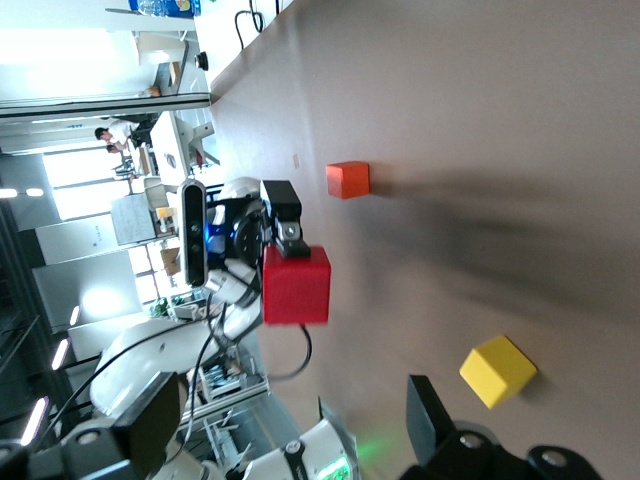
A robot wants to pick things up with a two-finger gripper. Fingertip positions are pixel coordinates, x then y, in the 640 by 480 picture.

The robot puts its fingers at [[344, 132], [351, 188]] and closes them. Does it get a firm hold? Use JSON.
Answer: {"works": false, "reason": "finger_hits_object"}

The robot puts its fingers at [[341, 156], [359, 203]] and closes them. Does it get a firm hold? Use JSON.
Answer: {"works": true}

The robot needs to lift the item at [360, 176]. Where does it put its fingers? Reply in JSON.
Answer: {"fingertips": [[350, 151], [353, 205]]}

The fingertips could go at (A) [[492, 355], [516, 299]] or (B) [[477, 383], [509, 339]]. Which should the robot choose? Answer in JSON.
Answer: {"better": "B", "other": "finger_hits_object"}

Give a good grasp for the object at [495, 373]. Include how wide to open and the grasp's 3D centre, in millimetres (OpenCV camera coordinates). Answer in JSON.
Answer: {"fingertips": [[474, 345], [525, 397]], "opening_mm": 73, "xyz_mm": [193, 141, 421]}

